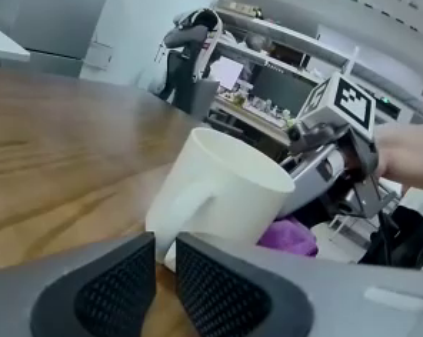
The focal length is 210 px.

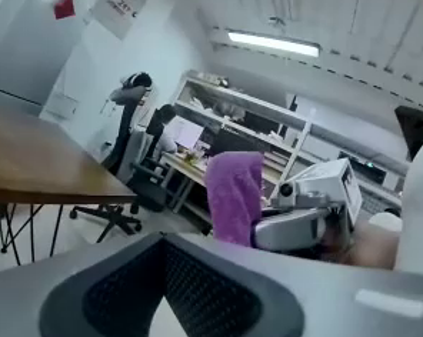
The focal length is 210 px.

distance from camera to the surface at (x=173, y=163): 2.2 m.
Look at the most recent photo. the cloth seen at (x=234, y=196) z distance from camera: 0.2 m.
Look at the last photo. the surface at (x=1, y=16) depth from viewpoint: 0.8 m.
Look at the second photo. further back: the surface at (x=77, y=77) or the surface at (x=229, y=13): The surface at (x=229, y=13).
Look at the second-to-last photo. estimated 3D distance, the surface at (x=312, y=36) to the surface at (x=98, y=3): 4.1 m.
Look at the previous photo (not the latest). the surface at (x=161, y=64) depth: 2.3 m.
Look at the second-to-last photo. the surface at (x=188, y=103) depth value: 1.4 m.
